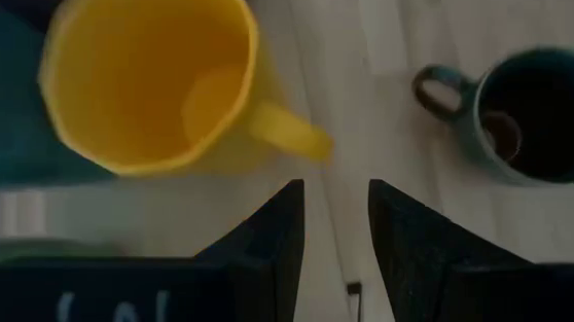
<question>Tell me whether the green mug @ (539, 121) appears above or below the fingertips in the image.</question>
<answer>above</answer>
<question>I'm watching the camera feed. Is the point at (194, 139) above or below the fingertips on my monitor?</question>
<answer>above</answer>
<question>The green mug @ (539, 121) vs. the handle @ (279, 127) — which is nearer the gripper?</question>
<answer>the handle</answer>
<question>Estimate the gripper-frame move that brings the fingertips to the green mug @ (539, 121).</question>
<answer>right 192 mm; down 30 mm; forward 187 mm</answer>
